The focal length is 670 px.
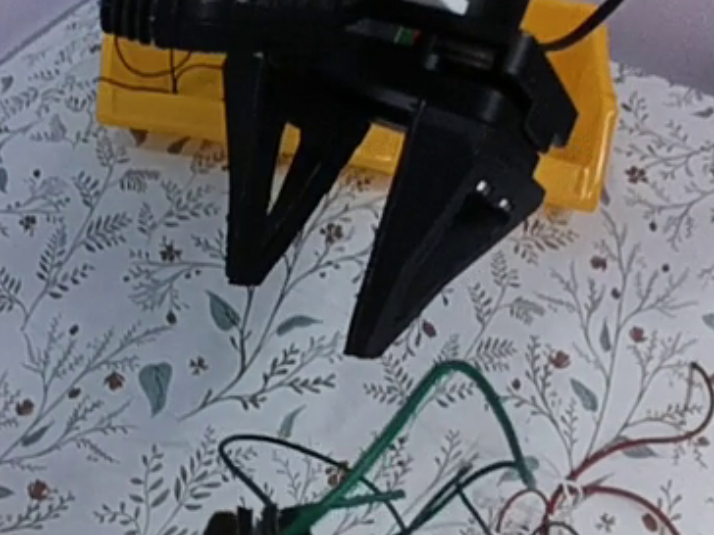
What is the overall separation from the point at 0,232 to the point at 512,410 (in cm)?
35.8

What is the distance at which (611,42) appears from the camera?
614 millimetres

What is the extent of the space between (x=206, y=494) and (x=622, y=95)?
454mm

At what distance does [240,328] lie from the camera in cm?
38.8

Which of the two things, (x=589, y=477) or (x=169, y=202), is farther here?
(x=169, y=202)

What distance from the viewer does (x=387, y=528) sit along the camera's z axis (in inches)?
12.51

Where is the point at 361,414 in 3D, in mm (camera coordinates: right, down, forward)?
(4, 79, 356)

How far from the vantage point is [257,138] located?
0.211 meters

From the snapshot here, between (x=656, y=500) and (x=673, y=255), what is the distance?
0.573 ft

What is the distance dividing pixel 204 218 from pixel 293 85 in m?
0.241

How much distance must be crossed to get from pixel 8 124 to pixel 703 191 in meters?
0.562

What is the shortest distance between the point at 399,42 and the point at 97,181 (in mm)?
340

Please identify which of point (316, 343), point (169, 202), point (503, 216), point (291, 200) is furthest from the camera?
point (169, 202)

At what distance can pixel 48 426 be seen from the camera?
1.117ft

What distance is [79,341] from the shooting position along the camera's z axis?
1.231ft

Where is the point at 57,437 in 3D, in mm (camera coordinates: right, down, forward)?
(-161, 98, 336)

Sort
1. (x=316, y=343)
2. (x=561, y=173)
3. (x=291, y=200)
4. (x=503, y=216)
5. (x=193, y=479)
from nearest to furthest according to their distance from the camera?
(x=503, y=216), (x=291, y=200), (x=193, y=479), (x=316, y=343), (x=561, y=173)

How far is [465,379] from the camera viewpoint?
0.371m

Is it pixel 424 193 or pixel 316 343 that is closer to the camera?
pixel 424 193

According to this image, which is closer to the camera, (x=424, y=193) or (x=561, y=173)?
(x=424, y=193)

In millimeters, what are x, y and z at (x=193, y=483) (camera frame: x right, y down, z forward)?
(-81, 113, 327)

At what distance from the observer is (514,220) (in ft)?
0.692

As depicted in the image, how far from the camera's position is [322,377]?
0.369 m
